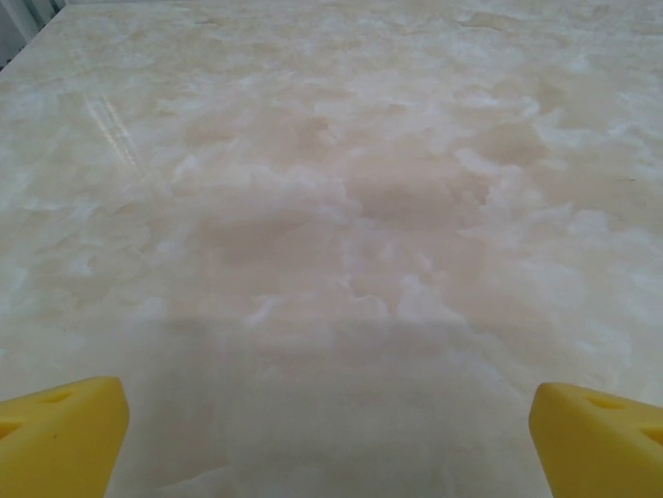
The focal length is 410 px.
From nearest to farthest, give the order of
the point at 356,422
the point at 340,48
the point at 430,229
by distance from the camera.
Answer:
the point at 356,422 → the point at 430,229 → the point at 340,48

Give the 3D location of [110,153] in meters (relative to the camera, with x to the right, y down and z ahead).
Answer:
(-0.125, -0.058, 0.236)

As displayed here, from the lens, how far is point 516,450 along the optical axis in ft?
0.433

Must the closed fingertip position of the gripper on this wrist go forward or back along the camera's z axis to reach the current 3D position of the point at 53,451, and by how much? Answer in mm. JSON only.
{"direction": "back", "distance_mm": 22}

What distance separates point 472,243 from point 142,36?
30.4 centimetres

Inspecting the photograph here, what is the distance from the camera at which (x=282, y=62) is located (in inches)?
11.20

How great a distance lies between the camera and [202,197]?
0.209 meters

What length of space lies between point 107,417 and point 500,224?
171 mm

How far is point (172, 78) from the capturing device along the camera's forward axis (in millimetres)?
281

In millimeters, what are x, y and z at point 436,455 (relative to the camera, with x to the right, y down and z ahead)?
(37, 67, 132)

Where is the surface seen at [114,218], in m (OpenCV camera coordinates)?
(-0.106, -0.017, 0.205)

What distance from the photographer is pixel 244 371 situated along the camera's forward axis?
153 millimetres

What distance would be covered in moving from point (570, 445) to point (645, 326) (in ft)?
0.346

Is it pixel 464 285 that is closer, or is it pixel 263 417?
pixel 263 417

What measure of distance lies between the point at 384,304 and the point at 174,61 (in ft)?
0.804

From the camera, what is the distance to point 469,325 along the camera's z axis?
0.523ft

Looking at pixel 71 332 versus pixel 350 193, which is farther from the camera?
pixel 350 193

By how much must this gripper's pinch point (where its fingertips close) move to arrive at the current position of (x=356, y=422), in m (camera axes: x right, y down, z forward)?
(0.010, 0.024, 0.046)

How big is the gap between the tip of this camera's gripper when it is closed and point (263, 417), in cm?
5.9

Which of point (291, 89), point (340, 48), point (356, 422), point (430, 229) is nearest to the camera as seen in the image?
point (356, 422)

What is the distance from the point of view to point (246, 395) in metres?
0.148

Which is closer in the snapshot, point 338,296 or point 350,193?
point 338,296

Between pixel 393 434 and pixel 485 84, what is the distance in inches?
8.66

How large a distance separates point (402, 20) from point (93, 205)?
259 millimetres

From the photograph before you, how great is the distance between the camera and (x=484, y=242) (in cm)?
18.3

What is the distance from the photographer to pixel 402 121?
0.237 m

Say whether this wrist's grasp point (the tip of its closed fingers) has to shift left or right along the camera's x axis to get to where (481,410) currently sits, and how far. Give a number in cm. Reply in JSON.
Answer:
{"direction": "right", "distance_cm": 5.3}
